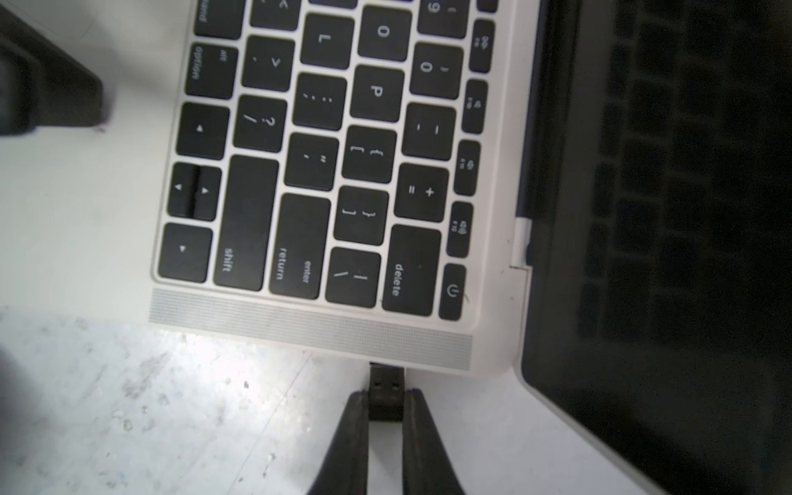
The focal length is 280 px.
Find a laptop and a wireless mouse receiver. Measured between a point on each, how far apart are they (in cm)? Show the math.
Laptop: at (308, 330), depth ≈ 9.0 cm
Wireless mouse receiver: at (387, 391), depth ≈ 9.1 cm
Offset in the image plane ≈ 3.2 cm
Depth offset = 9.1 − 9.0 = 0.1 cm
Total distance = √(offset in the image plane² + depth offset²) = √(3.2² + 0.1²) = 3.2 cm
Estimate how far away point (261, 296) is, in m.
0.090
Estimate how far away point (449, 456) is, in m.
0.095
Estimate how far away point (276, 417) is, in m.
0.095
